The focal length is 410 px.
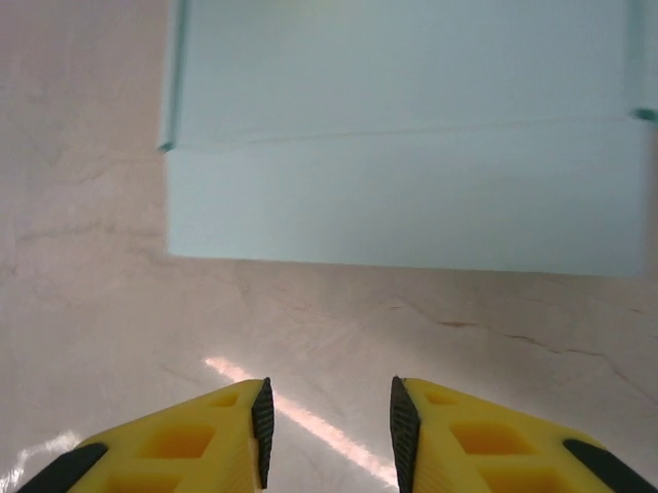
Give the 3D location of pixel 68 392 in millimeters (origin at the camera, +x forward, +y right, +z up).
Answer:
(211, -135, -76)

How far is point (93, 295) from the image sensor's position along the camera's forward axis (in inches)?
8.28

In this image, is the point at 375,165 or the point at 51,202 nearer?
the point at 375,165

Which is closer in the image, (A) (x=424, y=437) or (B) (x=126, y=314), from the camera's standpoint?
(A) (x=424, y=437)

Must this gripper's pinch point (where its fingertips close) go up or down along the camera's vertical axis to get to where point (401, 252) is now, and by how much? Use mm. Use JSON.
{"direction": "up", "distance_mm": 34}

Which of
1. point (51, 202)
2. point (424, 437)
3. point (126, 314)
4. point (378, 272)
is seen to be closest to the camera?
point (424, 437)

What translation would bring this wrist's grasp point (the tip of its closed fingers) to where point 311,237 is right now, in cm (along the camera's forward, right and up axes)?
(3.2, -0.6, 3.8)

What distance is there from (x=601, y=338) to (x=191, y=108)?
159 mm

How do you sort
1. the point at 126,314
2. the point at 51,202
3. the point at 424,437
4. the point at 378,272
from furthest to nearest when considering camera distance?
1. the point at 51,202
2. the point at 126,314
3. the point at 378,272
4. the point at 424,437

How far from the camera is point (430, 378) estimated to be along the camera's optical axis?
0.15 m

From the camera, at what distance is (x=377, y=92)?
0.398 feet

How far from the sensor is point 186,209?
140mm

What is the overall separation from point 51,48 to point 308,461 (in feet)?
0.89

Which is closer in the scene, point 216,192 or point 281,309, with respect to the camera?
point 216,192

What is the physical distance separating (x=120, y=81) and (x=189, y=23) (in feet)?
0.31

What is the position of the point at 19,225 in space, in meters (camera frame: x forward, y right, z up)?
(0.236, -0.180, 0.013)

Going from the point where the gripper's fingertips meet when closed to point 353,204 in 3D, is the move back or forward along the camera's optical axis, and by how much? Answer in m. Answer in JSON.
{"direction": "forward", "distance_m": 0.028}

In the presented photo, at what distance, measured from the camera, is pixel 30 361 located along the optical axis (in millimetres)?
223

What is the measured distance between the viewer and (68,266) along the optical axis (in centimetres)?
21.8

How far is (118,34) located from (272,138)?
155mm

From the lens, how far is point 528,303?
5.46 inches

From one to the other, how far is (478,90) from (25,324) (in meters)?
0.26

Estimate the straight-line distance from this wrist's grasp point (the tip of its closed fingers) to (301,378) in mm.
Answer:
76

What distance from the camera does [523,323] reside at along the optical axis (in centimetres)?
13.9

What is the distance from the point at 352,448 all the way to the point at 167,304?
10.7 centimetres

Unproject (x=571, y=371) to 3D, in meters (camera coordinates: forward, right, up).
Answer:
(0.133, 0.082, -0.041)

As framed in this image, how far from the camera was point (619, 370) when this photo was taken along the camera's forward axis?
0.13 meters
